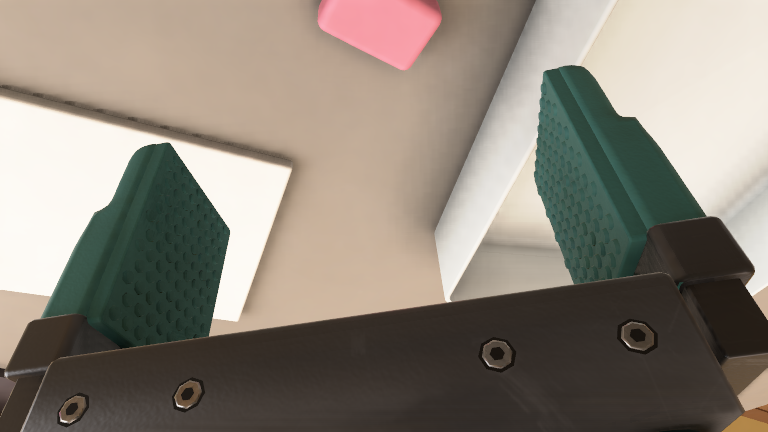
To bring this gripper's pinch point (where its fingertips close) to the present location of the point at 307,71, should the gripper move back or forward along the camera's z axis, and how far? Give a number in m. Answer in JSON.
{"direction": "forward", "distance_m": 0.093}

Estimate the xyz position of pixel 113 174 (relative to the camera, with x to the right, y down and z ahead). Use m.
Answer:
(-0.147, -0.023, 0.254)

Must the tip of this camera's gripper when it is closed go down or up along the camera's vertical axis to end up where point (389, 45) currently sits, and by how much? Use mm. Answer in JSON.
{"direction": "up", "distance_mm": 56}

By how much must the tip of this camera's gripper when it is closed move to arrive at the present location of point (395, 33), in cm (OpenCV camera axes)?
(1.0, -6.0, 6.2)

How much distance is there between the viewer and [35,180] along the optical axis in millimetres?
254

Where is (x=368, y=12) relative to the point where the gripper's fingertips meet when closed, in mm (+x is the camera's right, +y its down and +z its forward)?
(-1, -65, 55)

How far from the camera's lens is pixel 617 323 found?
0.061 m

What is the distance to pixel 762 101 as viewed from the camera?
24.8 cm

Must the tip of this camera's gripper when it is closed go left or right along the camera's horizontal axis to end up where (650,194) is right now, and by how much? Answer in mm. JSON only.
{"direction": "right", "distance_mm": 52}

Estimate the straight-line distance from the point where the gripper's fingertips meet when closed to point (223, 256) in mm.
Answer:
52

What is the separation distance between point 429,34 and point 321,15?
4.5cm

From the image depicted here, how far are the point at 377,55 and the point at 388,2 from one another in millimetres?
23

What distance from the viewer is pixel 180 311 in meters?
0.114

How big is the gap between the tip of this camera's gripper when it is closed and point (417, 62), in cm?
11.1

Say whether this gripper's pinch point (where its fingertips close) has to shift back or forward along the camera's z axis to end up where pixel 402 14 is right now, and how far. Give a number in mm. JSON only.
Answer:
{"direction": "forward", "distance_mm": 56}

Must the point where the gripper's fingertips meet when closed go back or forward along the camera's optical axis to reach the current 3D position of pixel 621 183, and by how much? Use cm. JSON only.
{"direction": "back", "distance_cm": 4.5}

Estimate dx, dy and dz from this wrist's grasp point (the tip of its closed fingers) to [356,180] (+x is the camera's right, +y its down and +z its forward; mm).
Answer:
(-11, -6, 149)

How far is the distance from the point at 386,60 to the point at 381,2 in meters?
0.025

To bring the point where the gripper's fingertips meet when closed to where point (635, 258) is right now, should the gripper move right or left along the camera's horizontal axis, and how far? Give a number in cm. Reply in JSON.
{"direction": "right", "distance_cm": 4.9}

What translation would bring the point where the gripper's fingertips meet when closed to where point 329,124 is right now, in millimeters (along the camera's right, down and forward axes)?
(-23, -33, 117)
